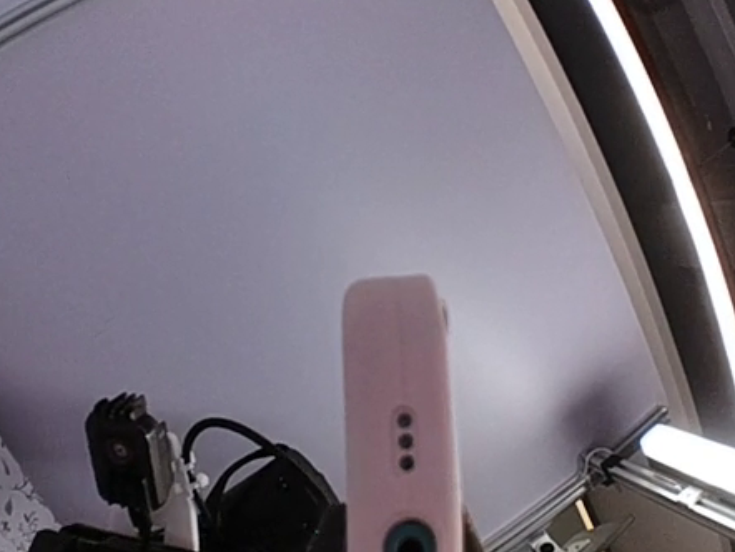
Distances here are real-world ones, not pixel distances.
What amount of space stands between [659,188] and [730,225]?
15.89 inches

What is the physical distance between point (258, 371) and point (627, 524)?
0.586 metres

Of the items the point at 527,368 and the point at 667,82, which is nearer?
the point at 527,368

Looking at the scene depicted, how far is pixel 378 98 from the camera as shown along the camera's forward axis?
771 millimetres

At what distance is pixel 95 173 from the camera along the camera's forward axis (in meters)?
0.669

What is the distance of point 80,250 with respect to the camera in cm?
66.8

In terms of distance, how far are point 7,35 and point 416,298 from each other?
79.1 centimetres

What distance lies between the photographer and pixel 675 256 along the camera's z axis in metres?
2.549

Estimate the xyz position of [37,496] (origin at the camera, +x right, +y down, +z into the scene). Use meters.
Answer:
(-0.421, 0.285, 0.607)

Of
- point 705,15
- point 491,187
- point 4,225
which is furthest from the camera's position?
point 705,15

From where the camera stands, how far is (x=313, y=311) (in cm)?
76.0

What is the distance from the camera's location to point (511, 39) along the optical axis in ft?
2.725

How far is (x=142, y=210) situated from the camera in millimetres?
690

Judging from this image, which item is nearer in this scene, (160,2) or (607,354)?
(160,2)

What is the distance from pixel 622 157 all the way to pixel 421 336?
9.492 feet

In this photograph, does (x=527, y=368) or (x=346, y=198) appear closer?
(x=346, y=198)

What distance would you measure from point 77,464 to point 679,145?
82.07 inches

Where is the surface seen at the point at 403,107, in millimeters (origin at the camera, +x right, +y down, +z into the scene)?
(50, -240, 783)

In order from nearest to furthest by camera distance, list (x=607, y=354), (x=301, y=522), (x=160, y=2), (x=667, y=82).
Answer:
(x=301, y=522), (x=160, y=2), (x=607, y=354), (x=667, y=82)

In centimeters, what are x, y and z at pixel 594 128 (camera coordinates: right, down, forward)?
(116.5, -74.7, 268.2)

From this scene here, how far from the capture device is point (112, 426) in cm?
23.8

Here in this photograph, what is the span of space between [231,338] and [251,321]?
0.035 metres

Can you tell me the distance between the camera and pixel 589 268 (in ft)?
2.911
